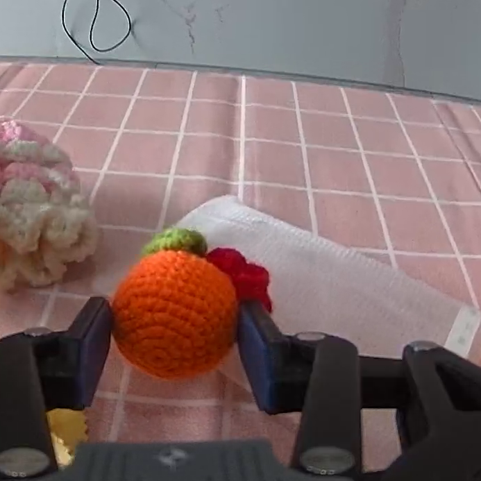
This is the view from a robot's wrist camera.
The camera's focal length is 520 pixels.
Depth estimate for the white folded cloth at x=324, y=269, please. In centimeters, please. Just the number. 21.3
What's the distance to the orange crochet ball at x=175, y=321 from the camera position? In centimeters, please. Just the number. 11.7
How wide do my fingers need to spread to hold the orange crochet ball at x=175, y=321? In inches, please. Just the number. 1.2
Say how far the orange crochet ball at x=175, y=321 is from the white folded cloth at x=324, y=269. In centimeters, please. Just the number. 11.5
